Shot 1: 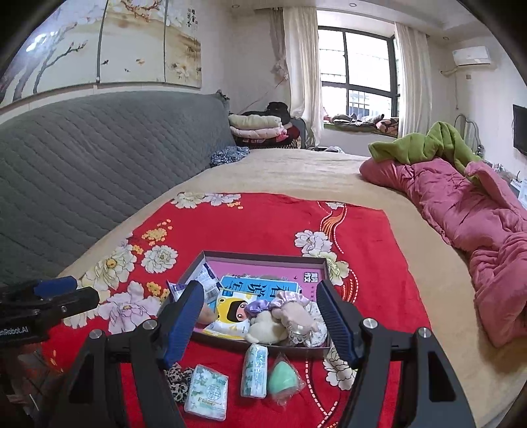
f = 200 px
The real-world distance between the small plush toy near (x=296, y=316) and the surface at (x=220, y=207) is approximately 538 mm.
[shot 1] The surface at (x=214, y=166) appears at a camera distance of 1413 mm.
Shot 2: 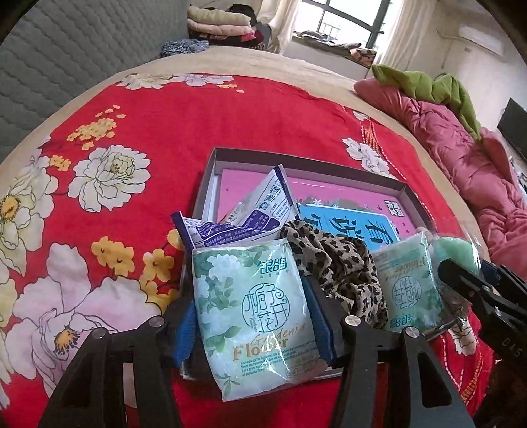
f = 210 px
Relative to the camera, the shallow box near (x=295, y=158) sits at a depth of 255 mm.
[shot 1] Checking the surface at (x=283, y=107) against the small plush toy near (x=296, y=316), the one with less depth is the small plush toy near (x=296, y=316).
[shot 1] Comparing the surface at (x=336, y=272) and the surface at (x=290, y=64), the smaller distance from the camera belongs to the surface at (x=336, y=272).
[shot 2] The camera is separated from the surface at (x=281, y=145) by 308 mm.
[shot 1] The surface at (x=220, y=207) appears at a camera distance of 720 mm.
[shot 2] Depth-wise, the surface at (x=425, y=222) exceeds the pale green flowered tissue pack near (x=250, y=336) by 164 mm.
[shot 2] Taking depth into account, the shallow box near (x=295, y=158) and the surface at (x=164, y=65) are 688 mm apart.
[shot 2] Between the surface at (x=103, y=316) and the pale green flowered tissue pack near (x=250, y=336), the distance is 122 mm.
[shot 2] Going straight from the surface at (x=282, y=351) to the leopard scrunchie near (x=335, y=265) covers 64 mm.
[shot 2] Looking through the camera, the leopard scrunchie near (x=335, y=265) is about 124 mm away.
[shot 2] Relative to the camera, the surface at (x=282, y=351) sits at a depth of 81 mm.
